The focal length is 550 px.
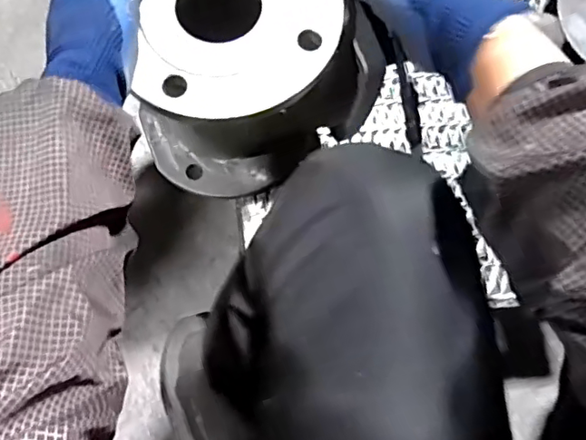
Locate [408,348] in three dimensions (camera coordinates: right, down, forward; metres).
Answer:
(0.058, 0.067, 0.315)

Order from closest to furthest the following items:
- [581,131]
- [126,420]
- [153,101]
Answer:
[581,131]
[153,101]
[126,420]

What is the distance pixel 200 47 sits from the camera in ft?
1.269

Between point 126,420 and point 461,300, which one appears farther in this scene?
point 126,420

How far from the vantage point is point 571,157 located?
10.13 inches

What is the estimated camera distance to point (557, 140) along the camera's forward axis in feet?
0.934

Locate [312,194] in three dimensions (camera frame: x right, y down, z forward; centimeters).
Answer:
(0.9, -1.6, 33.1)

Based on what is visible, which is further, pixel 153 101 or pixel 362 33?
pixel 362 33

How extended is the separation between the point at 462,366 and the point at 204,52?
10.12 inches

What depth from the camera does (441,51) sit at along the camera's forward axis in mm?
353

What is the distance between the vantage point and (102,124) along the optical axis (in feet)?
0.970

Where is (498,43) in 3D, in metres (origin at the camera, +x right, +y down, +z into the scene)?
(0.109, -0.098, 0.320)

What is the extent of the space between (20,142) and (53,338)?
109 millimetres

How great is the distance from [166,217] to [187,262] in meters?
0.076

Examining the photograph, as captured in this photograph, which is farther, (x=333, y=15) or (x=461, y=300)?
(x=333, y=15)

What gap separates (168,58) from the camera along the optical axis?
38.3 centimetres

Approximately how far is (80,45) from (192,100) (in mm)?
89

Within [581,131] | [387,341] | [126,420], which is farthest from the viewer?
[126,420]

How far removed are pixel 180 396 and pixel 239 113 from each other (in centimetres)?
40.4

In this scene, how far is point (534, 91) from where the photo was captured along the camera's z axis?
0.298 metres

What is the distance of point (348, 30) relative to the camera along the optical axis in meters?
0.419

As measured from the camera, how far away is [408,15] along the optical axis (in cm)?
35.9

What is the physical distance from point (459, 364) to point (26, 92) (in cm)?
27.8
